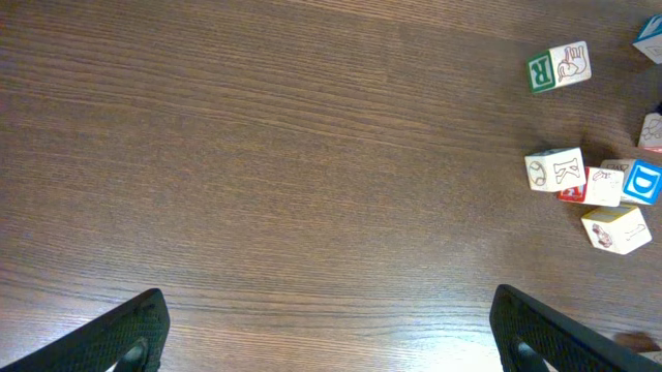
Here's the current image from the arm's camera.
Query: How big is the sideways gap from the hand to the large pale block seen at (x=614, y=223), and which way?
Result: right 23.4 centimeters
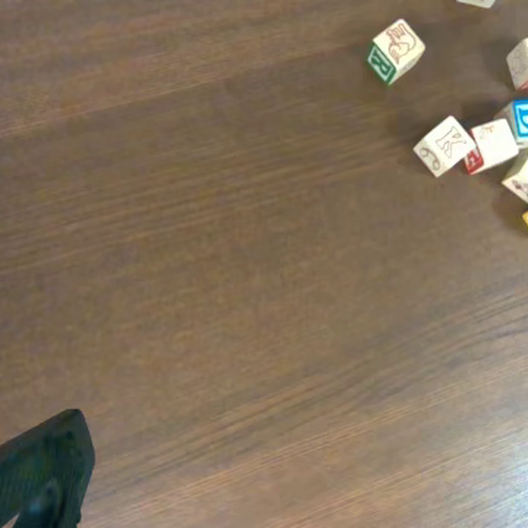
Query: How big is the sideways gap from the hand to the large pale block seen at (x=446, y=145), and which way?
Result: right 8.9 centimeters
